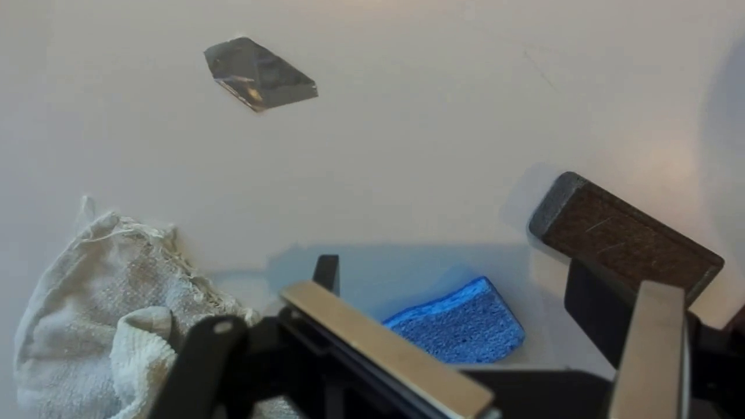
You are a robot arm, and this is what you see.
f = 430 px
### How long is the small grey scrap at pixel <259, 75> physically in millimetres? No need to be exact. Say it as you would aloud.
sixty-three millimetres

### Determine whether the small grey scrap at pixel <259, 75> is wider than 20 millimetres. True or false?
true

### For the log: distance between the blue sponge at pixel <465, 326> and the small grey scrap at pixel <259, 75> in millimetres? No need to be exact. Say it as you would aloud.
two hundred thirty-three millimetres

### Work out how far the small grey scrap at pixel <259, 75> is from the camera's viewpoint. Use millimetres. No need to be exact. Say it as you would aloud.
two hundred eighty-six millimetres

